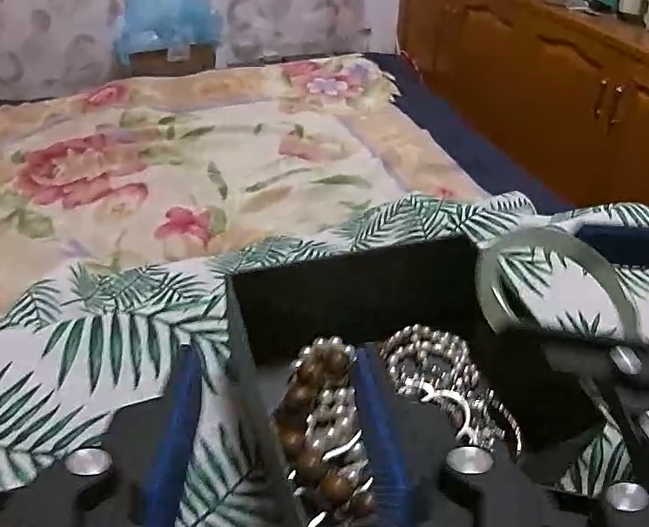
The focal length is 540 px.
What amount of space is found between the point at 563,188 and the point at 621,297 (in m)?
1.503

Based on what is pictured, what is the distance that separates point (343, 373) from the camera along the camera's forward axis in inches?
9.98

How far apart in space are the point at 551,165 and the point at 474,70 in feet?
1.572

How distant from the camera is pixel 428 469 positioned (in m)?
0.083

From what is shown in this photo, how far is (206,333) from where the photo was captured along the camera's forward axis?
0.284 metres

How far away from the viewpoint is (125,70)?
1697mm

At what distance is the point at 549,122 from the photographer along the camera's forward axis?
151.4cm

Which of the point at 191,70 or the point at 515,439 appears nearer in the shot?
the point at 515,439

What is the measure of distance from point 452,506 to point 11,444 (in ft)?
0.735

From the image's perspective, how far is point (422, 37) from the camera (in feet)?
6.630

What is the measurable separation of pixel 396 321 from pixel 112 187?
0.758 meters

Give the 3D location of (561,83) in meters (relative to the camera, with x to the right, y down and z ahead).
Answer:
(0.714, -0.520, 1.420)

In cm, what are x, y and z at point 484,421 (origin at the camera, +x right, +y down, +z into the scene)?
(7.2, 7.1, 22.5)

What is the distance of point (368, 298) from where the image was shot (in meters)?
0.270

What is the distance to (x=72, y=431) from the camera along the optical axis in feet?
0.744

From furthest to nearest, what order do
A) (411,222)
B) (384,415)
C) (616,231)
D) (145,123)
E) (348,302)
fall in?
(145,123) → (411,222) → (348,302) → (616,231) → (384,415)

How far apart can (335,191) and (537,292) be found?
0.628 m

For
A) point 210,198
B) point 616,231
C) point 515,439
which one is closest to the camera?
point 616,231

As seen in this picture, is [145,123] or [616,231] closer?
[616,231]

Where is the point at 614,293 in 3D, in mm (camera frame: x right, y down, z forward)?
(121, 14, 199)

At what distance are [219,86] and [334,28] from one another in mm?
939

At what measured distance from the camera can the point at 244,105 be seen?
1.178 meters

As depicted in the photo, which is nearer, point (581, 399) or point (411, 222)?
point (581, 399)
